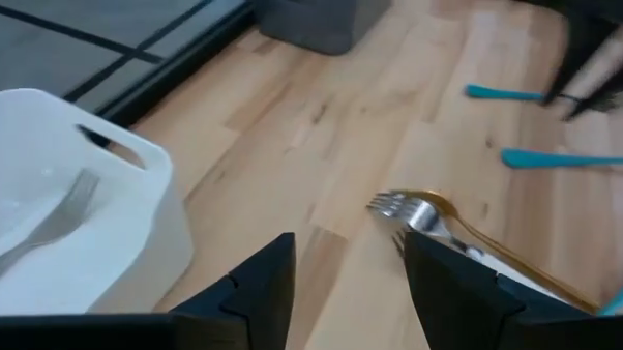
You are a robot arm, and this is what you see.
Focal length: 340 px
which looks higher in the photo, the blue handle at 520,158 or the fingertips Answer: In the photo, the blue handle at 520,158 appears higher than the fingertips.
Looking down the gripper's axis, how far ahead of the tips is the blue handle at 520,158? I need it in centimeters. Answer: Around 18.5 cm to go.
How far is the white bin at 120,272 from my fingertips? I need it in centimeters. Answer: About 11.9 cm from the white bin at 120,272.
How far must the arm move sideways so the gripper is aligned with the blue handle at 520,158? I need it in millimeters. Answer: That's 163 mm right.
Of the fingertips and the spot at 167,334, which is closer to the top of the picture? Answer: The fingertips are nearer the top of the picture than the spot at 167,334.
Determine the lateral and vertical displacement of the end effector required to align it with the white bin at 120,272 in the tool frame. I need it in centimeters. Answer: It's 10.6 cm left and 3.7 cm down.
